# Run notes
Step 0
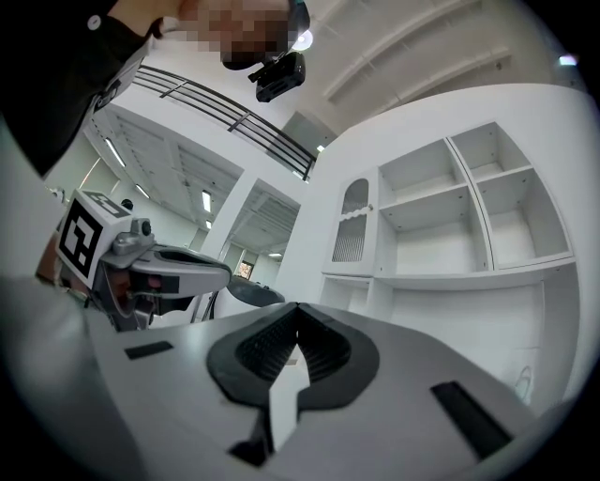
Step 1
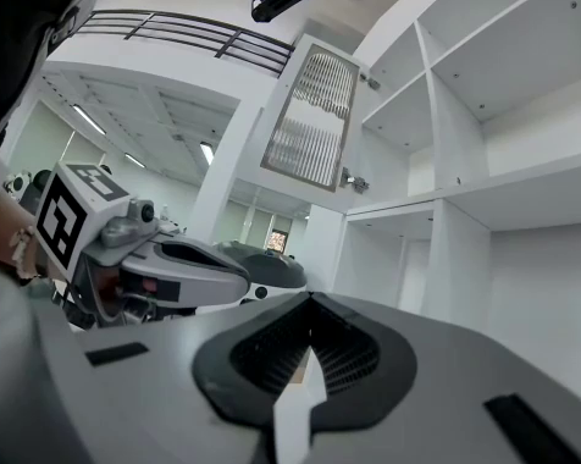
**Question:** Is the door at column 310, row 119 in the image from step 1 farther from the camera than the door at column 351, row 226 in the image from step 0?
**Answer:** no

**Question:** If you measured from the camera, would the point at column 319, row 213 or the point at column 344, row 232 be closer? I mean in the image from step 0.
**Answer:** the point at column 344, row 232

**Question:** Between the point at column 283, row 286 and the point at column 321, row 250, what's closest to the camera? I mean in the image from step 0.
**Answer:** the point at column 321, row 250

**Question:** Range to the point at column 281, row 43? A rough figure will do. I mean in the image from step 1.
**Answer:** 6 ft

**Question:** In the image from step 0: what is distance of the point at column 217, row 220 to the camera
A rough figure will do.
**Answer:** 5 ft

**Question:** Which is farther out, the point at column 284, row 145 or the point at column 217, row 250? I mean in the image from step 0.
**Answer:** the point at column 284, row 145

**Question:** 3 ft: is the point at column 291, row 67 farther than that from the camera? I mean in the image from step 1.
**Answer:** no

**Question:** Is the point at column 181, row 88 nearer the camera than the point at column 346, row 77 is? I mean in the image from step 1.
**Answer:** no

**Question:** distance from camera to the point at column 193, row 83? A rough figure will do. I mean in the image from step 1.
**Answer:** 5 ft

